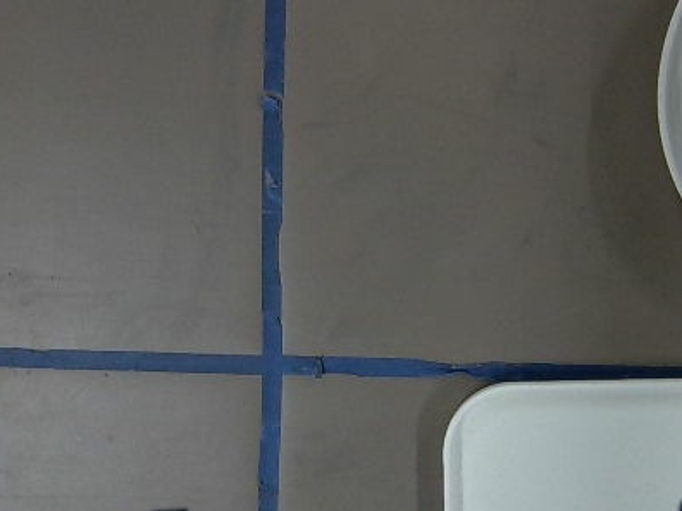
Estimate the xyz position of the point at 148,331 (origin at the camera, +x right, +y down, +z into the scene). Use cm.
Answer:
(-9.6, 3.8, 40.6)

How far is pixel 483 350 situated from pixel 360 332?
0.06 meters

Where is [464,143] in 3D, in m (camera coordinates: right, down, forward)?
(0.060, -0.055, 0.384)

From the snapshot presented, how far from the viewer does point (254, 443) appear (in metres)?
0.41

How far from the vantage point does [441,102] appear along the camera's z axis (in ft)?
1.25

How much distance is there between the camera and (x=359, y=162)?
1.273 feet

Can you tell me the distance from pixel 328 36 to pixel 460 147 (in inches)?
3.27

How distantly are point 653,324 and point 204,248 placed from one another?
22.7 centimetres

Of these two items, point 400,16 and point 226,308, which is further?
point 226,308

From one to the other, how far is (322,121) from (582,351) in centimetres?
17.3

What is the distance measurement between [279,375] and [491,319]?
0.11 meters

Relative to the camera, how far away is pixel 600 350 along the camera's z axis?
15.57 inches

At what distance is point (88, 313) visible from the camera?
406mm

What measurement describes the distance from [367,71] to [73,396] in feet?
0.72

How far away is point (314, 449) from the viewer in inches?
16.16

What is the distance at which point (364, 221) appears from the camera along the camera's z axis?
39.2 cm

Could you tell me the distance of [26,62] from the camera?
15.33 inches

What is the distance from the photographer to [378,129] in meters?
0.39

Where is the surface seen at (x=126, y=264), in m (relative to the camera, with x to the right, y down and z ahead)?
(-0.106, 0.004, 0.402)

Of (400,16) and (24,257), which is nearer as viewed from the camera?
(400,16)
